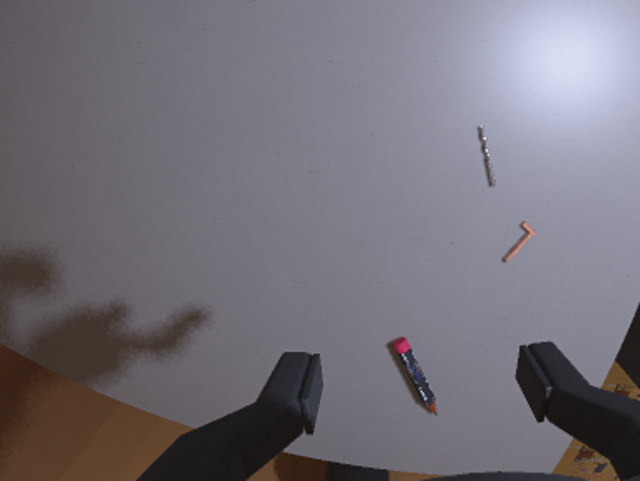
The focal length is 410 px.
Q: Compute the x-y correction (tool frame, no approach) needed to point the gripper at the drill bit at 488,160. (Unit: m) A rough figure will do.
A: right 0.08 meters, up 0.04 meters
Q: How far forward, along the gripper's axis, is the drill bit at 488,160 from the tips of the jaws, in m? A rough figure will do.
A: approx. 0.25 meters
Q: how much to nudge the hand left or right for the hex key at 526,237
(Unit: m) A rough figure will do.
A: right 0.12 meters
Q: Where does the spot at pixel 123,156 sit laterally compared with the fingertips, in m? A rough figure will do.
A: left 0.27 meters
